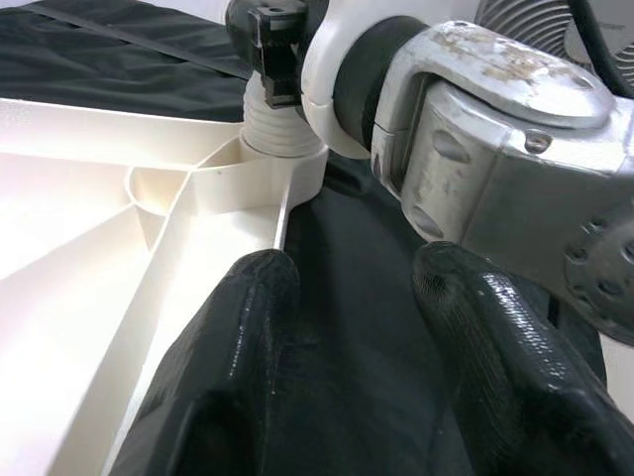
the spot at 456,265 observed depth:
7.8 cm
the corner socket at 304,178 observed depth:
24.8 cm
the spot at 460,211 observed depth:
9.9 cm
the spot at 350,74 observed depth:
12.6 cm
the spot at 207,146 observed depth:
25.3 cm
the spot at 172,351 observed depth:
6.5 cm
